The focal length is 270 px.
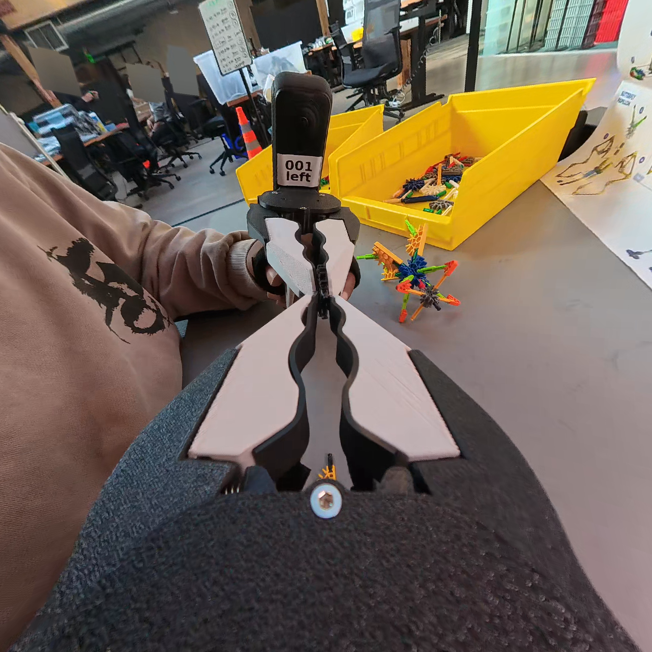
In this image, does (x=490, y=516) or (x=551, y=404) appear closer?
(x=490, y=516)

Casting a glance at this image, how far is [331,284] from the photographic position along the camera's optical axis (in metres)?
0.162

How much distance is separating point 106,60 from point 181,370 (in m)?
7.695

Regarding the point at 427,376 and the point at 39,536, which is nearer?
the point at 427,376

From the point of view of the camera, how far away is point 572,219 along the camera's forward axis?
34.1cm

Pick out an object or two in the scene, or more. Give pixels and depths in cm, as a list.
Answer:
- instruction sheet (599,183): 36.3 cm
- yellow bin (458,197): 29.7 cm

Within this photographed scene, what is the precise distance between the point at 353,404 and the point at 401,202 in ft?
1.588

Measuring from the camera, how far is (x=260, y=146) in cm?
242.6

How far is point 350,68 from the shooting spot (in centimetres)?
337.1

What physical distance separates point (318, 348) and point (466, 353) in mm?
149

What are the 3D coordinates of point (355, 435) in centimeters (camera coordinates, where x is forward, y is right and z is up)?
(7.0, 0.7, -2.8)

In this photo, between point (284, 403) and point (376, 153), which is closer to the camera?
point (284, 403)

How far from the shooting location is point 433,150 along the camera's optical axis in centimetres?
51.7

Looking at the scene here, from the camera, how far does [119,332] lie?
266 mm

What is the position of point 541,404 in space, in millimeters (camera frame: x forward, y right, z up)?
(210, 166, -60)

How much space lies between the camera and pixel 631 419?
18.9 cm

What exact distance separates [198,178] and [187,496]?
189.73 inches

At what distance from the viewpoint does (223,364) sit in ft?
0.295
